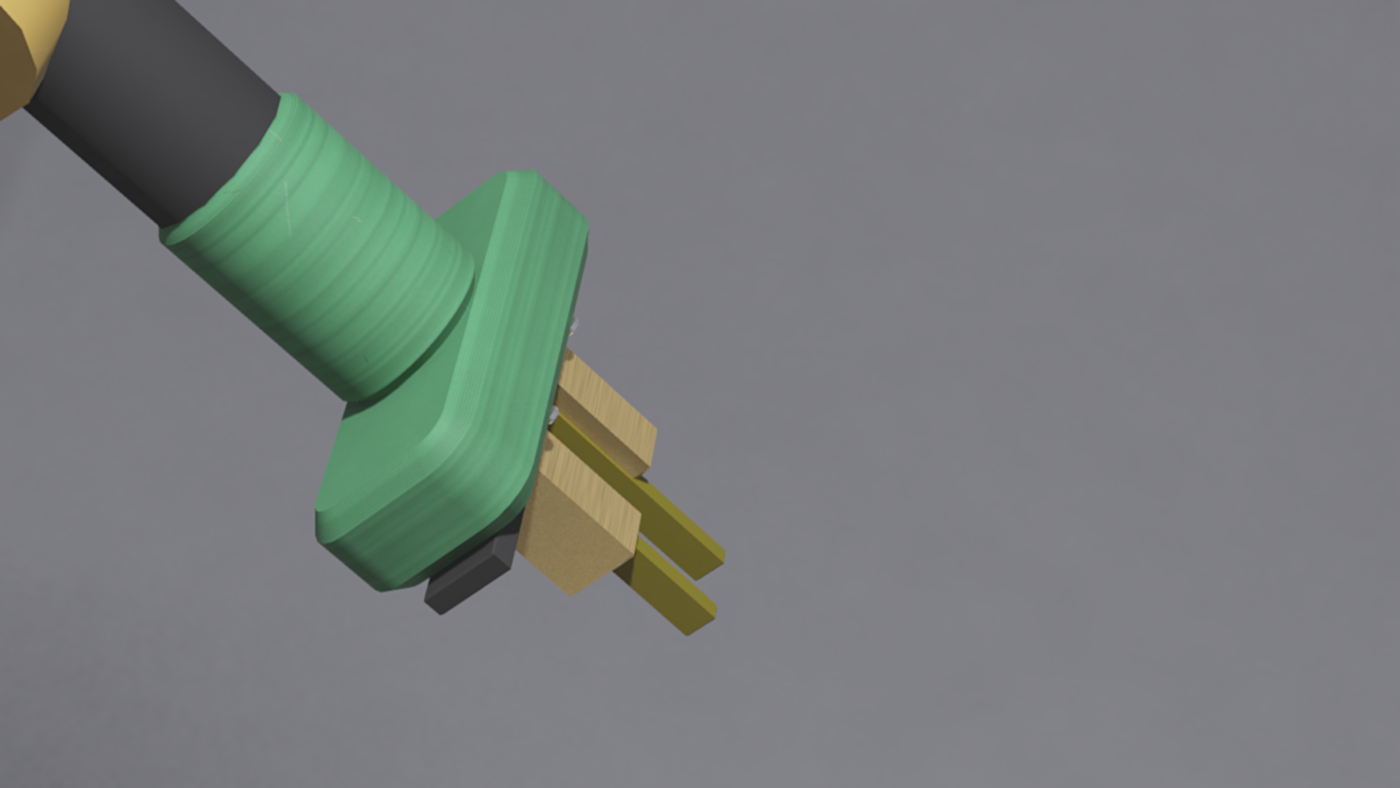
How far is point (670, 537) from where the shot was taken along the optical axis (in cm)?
77.6

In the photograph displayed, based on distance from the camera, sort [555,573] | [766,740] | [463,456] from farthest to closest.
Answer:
[766,740] → [555,573] → [463,456]

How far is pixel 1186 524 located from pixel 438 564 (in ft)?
5.345

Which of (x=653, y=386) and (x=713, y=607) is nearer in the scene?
(x=713, y=607)

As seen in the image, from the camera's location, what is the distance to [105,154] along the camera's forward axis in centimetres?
69.2

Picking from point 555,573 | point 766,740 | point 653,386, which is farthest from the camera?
point 653,386

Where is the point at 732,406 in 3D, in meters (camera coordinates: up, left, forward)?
(-0.009, -0.023, 2.299)

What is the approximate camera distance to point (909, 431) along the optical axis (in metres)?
2.304

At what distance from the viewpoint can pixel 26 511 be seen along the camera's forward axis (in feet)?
7.155

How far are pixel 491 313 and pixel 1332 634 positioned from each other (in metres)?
1.607

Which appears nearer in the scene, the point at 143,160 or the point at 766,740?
the point at 143,160

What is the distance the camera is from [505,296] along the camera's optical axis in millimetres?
725

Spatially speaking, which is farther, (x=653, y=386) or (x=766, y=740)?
(x=653, y=386)

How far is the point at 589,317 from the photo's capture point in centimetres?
233.2

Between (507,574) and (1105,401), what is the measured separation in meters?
0.464

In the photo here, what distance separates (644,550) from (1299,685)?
1527mm

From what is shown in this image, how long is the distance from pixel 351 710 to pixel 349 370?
1.425 metres

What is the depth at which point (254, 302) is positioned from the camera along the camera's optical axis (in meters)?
0.710

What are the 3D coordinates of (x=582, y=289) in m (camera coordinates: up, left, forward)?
(0.076, 0.085, 2.347)

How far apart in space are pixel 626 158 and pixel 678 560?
166.1cm

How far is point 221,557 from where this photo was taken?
217.6 cm

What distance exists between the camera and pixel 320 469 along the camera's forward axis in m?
2.228

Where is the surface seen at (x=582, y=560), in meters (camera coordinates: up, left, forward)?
(-0.038, 0.027, 0.742)
